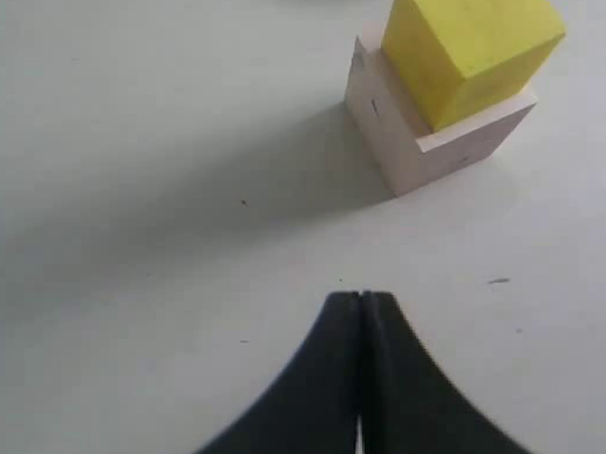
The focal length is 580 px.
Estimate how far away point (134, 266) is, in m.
0.346
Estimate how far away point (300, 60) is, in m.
0.410
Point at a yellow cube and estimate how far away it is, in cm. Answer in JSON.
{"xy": [472, 28], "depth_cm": 26.4}
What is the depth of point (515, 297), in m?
0.369
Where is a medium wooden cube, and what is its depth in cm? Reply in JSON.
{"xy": [415, 155], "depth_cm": 31.8}
